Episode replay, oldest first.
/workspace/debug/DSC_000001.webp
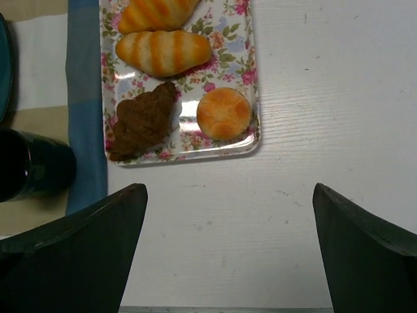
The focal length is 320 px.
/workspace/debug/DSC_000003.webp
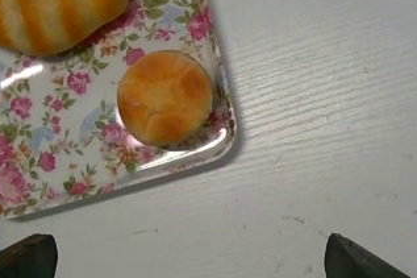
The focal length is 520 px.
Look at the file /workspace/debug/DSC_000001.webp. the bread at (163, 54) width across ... 6 cm
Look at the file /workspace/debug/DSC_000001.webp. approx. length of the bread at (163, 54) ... 13 cm
